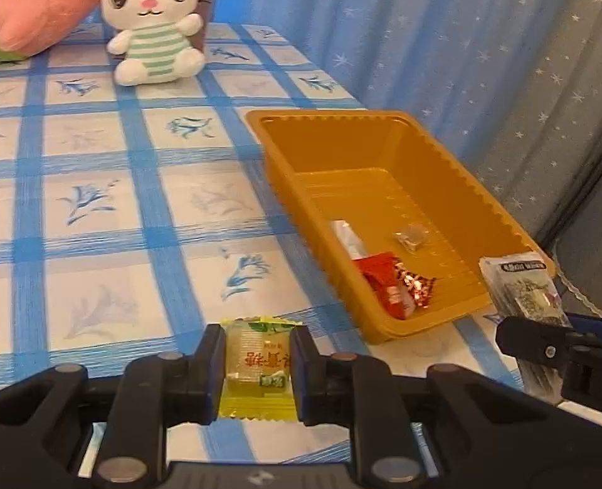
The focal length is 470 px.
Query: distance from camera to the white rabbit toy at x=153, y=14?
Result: 50.3 centimetres
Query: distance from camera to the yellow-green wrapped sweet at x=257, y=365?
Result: 13.6 centimetres
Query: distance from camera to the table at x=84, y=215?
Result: 38.1 centimetres
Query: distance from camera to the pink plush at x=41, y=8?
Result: 48.8 centimetres
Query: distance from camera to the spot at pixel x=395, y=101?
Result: 100.7 centimetres
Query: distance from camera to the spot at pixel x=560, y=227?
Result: 130.2 centimetres
